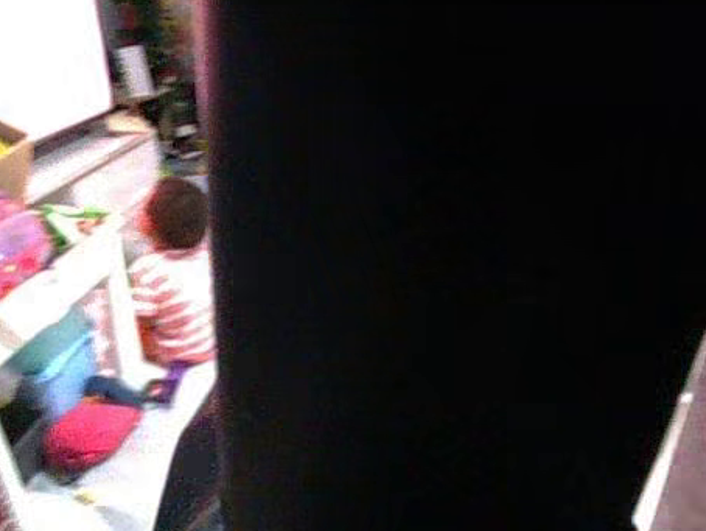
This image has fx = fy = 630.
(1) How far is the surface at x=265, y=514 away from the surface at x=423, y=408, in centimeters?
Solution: 2.5 cm.
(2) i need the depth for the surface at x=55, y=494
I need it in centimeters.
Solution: 109.1 cm.
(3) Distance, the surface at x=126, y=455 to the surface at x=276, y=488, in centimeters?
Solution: 123.6 cm.
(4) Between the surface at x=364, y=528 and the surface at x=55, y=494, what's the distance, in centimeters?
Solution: 121.4 cm.
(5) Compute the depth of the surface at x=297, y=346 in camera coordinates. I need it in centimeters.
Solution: 6.2 cm.
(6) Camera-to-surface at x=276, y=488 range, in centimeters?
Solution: 7.0 cm.
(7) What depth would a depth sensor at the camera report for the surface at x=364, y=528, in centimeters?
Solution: 6.9 cm.
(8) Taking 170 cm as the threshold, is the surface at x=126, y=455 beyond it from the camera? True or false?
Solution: False.
